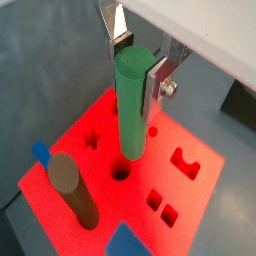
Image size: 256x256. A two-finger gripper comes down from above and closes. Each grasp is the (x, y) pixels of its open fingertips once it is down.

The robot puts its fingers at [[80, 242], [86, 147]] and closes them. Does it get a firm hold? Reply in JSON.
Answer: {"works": true}

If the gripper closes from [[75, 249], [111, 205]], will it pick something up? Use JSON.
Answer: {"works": false, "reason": "misses"}

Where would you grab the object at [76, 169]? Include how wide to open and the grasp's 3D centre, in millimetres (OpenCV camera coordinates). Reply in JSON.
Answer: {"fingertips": [[54, 210], [91, 169]], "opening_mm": 45, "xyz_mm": [-52, 45, 158]}

